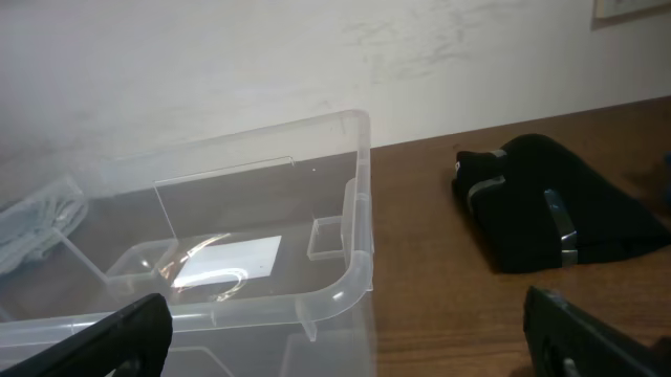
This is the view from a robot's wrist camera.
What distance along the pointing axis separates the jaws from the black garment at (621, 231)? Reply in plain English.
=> Close to 6.8 inches.
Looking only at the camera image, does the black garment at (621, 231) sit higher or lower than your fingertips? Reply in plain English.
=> In the camera image, the black garment at (621, 231) appears higher than the fingertips.
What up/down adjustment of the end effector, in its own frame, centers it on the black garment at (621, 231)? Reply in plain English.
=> It's 3.2 inches down.
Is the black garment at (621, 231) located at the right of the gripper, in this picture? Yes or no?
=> Yes.
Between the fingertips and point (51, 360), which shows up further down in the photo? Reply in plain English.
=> In the photo, point (51, 360) appears further down.
